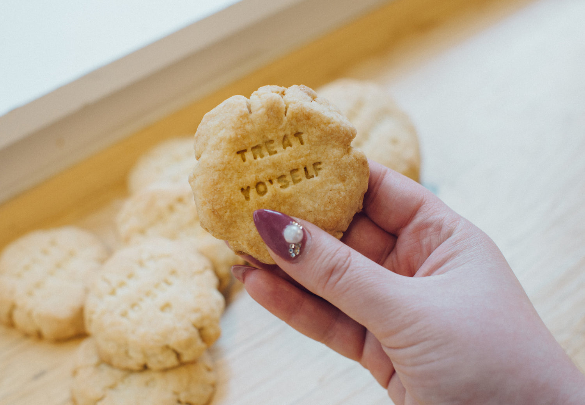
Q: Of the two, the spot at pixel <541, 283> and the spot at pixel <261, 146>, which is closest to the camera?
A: spot at pixel <261, 146>
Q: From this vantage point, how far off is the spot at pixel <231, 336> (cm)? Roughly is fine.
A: 30
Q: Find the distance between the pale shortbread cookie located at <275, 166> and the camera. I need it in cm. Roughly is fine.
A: 22
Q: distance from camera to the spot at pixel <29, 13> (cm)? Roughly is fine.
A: 33
